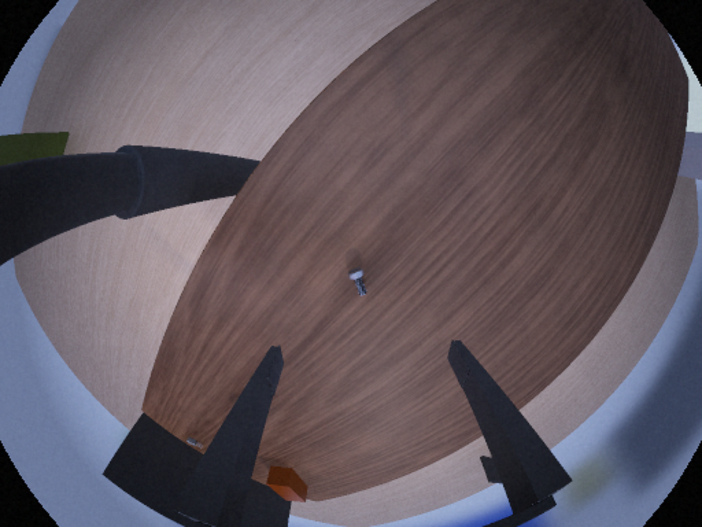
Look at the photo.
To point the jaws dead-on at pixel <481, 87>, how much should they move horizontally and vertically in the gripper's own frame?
Aligning the claw with pixel <481, 87> in the end effector's frame takes 120 millimetres to the right and 207 millimetres up.

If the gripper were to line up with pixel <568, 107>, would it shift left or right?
Compared with the jaws, pixel <568, 107> is off to the right.

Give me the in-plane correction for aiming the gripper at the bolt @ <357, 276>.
Centering the claw on the bolt @ <357, 276> means moving it 4 millimetres to the left and 16 millimetres up.

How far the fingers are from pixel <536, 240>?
The straight-line distance between the gripper tips and pixel <536, 240> is 232 millimetres.

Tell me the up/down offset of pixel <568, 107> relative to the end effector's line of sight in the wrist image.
In the end effector frame, the vertical misalignment between the approach axis and pixel <568, 107> is 222 millimetres up.

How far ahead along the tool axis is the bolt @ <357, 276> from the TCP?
The fingertips would come level with the bolt @ <357, 276> after a forward move of 89 millimetres.

